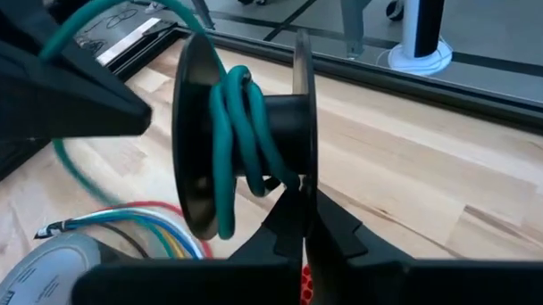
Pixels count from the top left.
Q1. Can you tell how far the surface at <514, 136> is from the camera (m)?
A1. About 0.266 m

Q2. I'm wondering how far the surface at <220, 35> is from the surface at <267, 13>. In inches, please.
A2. About 77.4 in

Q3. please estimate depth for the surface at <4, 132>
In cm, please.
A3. About 10.7 cm

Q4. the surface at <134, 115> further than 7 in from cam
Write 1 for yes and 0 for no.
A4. 0

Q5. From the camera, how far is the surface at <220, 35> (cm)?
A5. About 53.5 cm

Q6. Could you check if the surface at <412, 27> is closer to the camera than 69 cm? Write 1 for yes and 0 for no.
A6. 0

